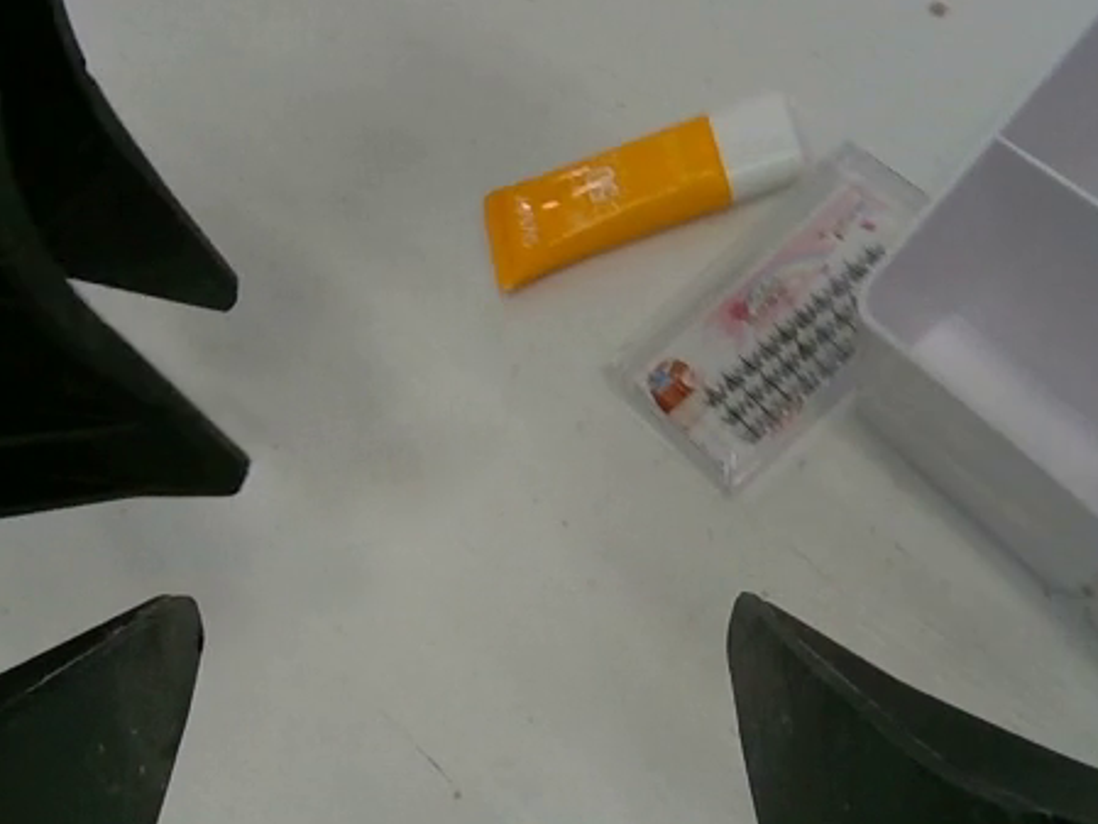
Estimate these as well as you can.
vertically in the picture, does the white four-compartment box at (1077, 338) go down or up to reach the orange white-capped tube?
up
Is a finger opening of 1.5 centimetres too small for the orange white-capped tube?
yes
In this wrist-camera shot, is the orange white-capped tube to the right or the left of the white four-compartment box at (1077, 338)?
left
